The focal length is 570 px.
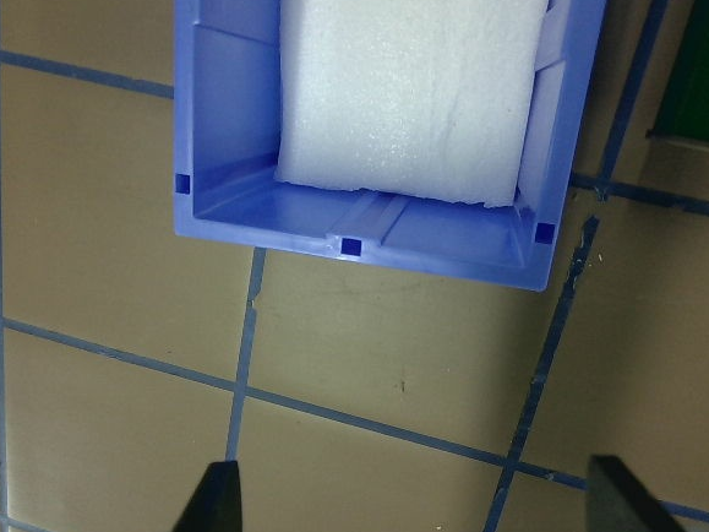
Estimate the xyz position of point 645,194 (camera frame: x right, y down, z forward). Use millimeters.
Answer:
(202, -50, 388)

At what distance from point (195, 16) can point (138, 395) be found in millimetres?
365

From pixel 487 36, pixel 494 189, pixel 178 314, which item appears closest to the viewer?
pixel 487 36

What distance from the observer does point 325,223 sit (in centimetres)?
32.8

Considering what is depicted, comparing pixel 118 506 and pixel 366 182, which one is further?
pixel 118 506

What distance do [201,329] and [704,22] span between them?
42.1 centimetres

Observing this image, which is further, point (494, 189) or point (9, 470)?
point (9, 470)

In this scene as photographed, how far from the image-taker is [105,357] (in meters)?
0.52

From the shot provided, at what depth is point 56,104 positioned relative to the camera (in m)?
0.46

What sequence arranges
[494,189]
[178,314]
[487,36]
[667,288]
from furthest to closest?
[178,314], [667,288], [494,189], [487,36]

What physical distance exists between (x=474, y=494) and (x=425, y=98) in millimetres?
335

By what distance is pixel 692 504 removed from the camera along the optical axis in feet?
1.48

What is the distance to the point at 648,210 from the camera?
39.1 centimetres

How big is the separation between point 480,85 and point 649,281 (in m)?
0.19

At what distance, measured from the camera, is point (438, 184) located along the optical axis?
386 mm

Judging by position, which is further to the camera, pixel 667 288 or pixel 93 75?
pixel 93 75

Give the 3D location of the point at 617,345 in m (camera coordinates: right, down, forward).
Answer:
(0.199, 0.060, 0.425)

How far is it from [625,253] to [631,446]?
0.16 meters

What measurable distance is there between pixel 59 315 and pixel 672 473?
0.54m

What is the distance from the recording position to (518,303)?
1.413ft

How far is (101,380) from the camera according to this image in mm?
532

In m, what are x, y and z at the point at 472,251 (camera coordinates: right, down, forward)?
(0.063, -0.008, 0.304)

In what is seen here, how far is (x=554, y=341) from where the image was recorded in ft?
1.42
